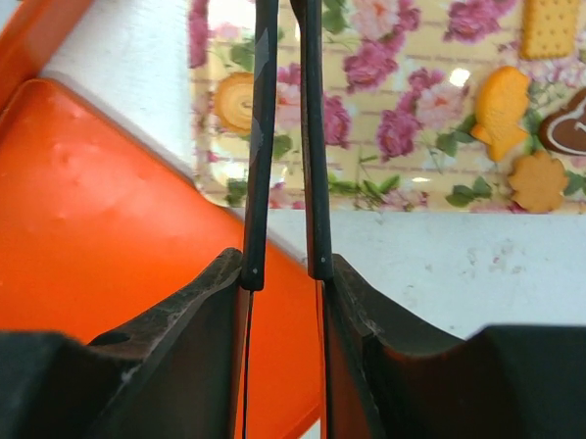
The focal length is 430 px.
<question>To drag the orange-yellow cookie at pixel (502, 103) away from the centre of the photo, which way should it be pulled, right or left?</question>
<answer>Right.</answer>
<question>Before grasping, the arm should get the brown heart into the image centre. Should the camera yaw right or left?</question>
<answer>Right.</answer>
